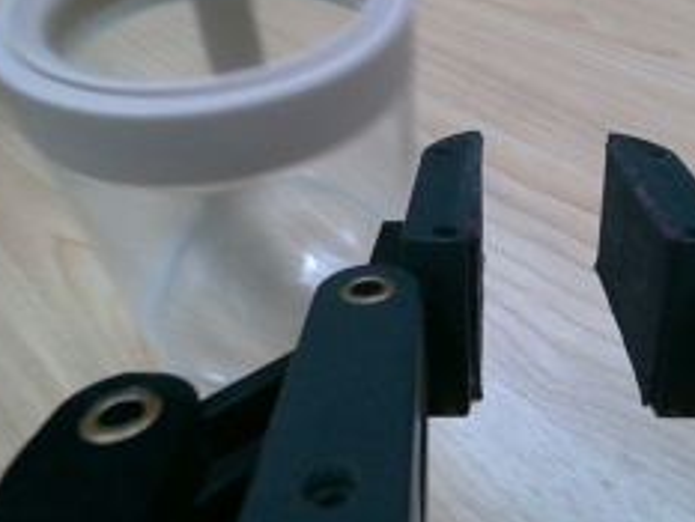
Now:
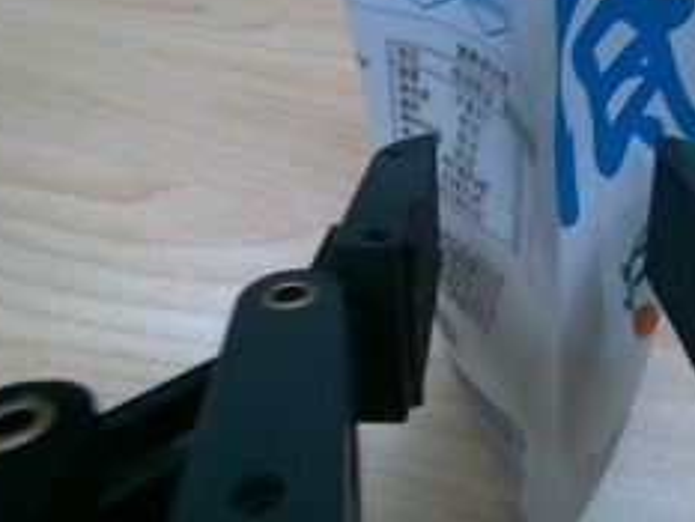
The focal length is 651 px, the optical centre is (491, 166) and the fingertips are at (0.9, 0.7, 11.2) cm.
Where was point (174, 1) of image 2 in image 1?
[646, 42]
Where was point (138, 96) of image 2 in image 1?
[635, 130]
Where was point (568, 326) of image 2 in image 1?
out of view
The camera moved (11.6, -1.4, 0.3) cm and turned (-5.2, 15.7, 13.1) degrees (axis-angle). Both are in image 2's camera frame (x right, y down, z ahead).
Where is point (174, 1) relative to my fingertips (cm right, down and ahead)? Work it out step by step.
In image 1: (646, 42)
Lens distortion: small
With the camera's turn undone = (646, 42) rotated by (5.2, -15.7, -13.1) degrees = (429, -29)
Parallax in x = 429 - 174 = 255 px
Pixels from centre = 429 - 491 = -62 px
Depth = (focal length * move right - pixels from centre * move ahead) / parallax = (651 * 11.6 - (-62) * 0.3) / 255 = (7551.6 - (-18.6)) / 255 = 7570.2 / 255 = 29.7 cm
Right of the camera ≈ -14.6 cm
Down from the camera ≈ -7.6 cm
Offset = (right, down, depth) - fingertips = (-14.6, -7.6, 29.7) - (0.9, 0.7, 11.2) = (-15.5, -8.3, 18.5) cm
Between the fingers? no
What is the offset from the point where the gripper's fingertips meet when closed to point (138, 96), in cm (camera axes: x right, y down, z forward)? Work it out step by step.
In image 1: (635, 130)
Lens distortion: small
With the camera's turn undone = (635, 130) rotated by (5.2, -15.7, -13.1) degrees = (438, 60)
Parallax in x = 438 - 138 = 300 px
Pixels from centre = 438 - 491 = -53 px
Depth = (focal length * move right - pixels from centre * move ahead) / parallax = (651 * 11.6 - (-53) * 0.3) / 300 = (7551.6 - (-15.9)) / 300 = 7567.5 / 300 = 25.2 cm
Right of the camera = (x - centre x) * depth / focal length = (138 - 491) * 25.2 / 651 = -13.7 cm
Down from the camera = (y - centre y) * depth / focal length = (96 - 166) * 25.2 / 651 = -2.7 cm
Offset = (right, down, depth) - fingertips = (-13.7, -2.7, 25.2) - (0.9, 0.7, 11.2) = (-14.6, -3.4, 14.0) cm
Between the fingers? no
